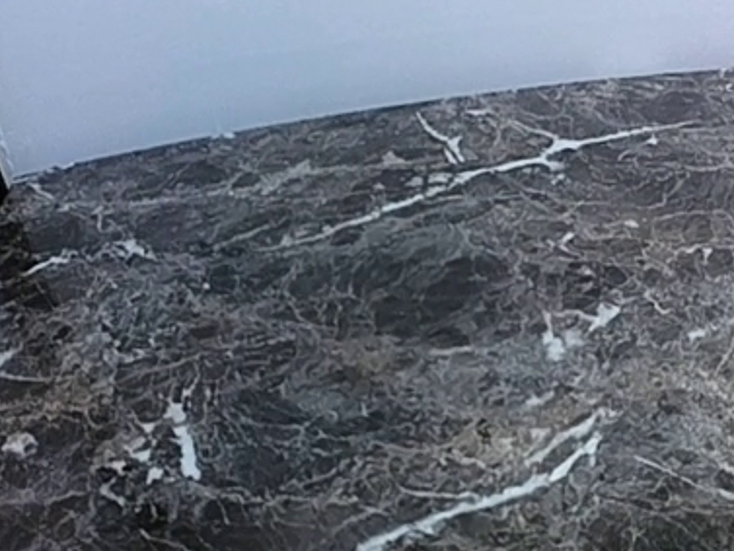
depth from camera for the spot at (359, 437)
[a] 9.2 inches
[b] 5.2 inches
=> a
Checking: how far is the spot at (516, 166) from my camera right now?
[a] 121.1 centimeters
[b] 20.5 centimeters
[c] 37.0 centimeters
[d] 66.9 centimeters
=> c
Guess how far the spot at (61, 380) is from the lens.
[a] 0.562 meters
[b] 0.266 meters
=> b
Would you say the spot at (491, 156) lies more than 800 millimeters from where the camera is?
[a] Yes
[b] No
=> b
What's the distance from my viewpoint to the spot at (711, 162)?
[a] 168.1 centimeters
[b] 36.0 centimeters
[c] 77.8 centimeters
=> b
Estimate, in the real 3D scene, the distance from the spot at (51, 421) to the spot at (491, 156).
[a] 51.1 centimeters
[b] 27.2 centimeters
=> b
